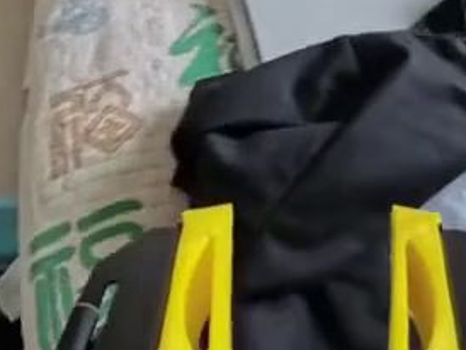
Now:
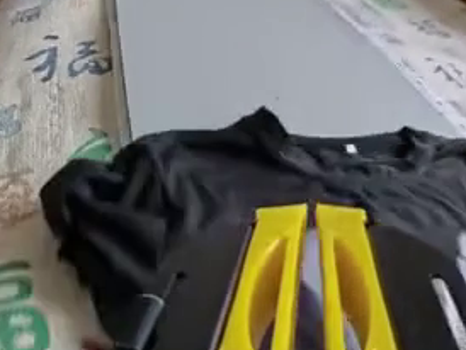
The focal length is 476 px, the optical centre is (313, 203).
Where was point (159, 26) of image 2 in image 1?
out of view
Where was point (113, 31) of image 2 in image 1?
out of view
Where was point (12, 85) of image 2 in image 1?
out of view
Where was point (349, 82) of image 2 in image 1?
out of view
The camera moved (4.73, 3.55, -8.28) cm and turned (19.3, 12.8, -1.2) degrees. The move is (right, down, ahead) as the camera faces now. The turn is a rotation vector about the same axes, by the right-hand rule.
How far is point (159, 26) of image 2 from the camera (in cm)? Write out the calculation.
In image 1: out of view, so can't triangulate
Depth by eye ≈ 62.0 cm
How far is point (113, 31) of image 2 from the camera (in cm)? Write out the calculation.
In image 1: out of view, so can't triangulate
Depth by eye ≈ 59.2 cm
